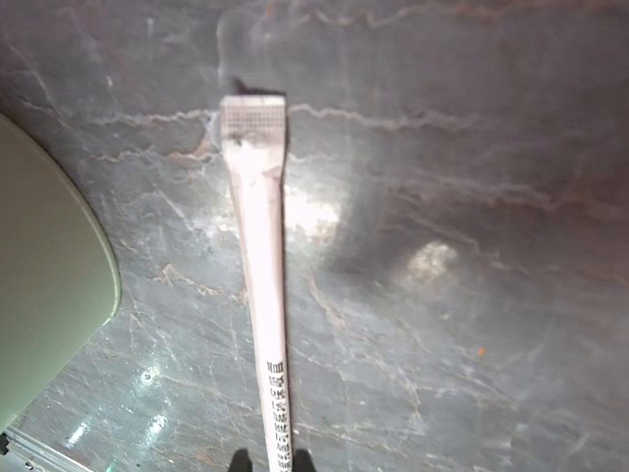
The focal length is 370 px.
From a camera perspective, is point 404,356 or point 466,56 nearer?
point 466,56

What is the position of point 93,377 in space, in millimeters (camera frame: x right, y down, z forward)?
(-128, 76, 195)

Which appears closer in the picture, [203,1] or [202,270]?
[203,1]

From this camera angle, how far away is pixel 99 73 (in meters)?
0.093

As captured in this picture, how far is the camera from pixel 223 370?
0.149m

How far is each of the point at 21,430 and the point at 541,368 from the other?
1.397 ft

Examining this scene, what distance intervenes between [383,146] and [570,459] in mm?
107

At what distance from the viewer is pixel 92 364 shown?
0.608ft

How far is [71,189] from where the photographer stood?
0.117m

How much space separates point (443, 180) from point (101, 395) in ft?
0.735

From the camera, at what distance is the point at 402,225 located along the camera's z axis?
0.300ft

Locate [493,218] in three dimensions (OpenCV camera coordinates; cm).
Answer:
(3.8, -0.3, 8.4)

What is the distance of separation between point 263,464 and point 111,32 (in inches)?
7.35

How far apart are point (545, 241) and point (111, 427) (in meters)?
0.265

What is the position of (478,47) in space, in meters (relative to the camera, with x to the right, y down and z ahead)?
(0.028, -0.030, 0.070)

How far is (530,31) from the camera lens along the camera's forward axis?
0.067 m

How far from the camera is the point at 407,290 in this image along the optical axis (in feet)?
0.329

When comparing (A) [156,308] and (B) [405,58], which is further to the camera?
(A) [156,308]

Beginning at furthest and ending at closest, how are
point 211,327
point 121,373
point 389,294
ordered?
1. point 121,373
2. point 211,327
3. point 389,294

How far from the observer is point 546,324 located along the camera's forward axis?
94 mm

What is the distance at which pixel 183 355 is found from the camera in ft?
0.498

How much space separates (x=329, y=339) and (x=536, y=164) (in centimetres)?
7.2

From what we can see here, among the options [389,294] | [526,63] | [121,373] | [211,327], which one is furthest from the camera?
[121,373]
